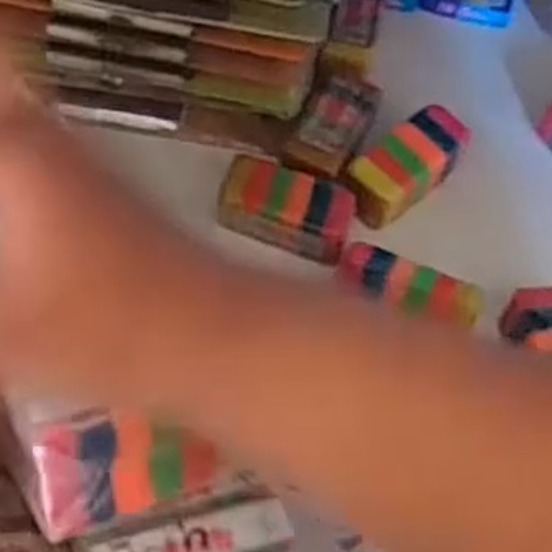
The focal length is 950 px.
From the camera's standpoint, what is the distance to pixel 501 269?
2.012 feet

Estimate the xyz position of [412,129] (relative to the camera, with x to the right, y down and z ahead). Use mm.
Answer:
(84, -93, 607)

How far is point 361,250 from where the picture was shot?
1.833ft

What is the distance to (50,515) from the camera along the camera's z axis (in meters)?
0.322

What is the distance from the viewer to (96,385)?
26.5 cm

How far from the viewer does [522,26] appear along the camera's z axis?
69.8 cm

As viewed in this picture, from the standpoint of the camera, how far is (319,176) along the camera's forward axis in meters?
0.596

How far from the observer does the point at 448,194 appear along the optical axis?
632mm

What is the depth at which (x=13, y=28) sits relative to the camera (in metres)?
0.582

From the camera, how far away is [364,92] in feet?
2.079
